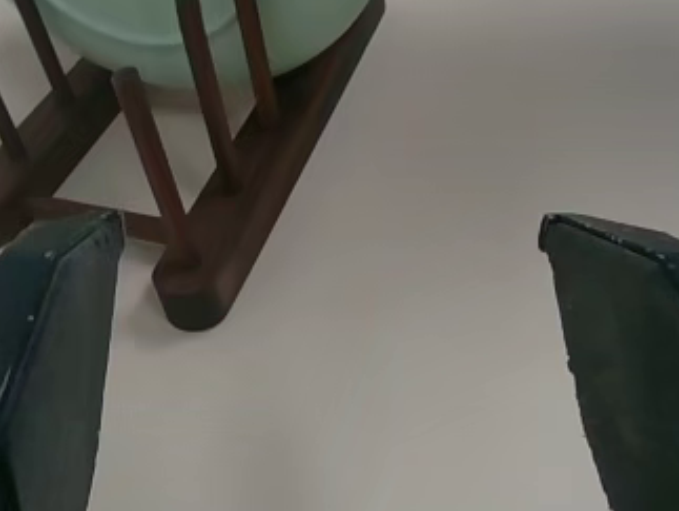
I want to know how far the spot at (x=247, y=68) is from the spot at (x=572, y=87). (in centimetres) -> 12.2 centimetres
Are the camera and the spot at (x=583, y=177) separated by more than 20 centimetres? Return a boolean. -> true
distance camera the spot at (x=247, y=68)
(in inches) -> 11.2 inches
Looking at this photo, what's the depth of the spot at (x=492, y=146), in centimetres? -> 29.6 centimetres
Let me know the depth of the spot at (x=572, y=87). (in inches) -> 12.3 inches
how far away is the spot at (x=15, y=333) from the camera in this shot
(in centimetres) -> 6.7 centimetres
